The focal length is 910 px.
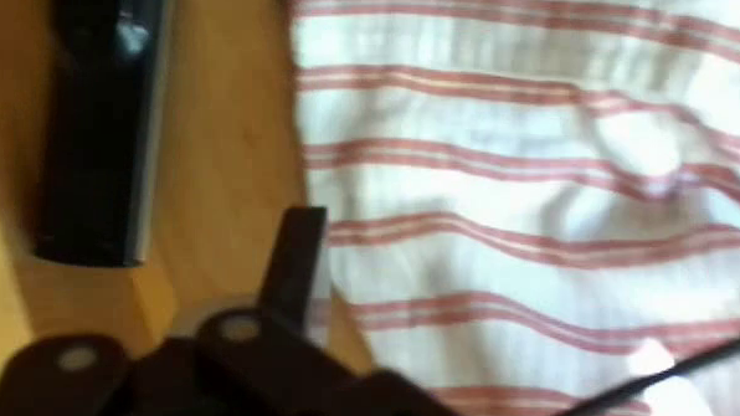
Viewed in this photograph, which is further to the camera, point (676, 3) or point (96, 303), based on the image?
point (96, 303)

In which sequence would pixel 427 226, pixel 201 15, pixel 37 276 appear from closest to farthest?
pixel 427 226 → pixel 201 15 → pixel 37 276

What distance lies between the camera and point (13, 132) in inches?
17.23

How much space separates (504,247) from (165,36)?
0.561 ft

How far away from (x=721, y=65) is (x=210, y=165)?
0.670 ft

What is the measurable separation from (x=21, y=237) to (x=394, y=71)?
0.201 meters

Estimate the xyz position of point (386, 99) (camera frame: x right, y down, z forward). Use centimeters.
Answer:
(0.6, -3.7, 31.0)

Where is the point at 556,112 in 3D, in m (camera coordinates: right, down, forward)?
(0.058, -0.030, 0.280)

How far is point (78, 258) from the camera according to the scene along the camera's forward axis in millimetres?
384

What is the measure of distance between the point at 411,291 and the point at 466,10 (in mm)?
95

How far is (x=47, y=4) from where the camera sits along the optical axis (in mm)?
418

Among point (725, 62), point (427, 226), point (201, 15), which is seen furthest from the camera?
point (201, 15)

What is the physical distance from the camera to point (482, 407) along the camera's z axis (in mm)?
299

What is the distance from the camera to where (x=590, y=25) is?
0.888 ft

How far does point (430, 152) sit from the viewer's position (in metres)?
0.302

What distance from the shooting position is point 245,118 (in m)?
0.360

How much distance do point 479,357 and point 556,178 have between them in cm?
6.3

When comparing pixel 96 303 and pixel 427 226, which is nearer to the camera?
pixel 427 226

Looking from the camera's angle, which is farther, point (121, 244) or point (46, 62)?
point (46, 62)

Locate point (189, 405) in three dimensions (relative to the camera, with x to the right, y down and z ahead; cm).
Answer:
(-2.2, 2.4, 11.4)

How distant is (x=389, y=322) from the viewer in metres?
0.315

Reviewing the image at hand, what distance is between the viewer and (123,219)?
373 mm

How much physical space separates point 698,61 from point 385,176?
0.109 meters
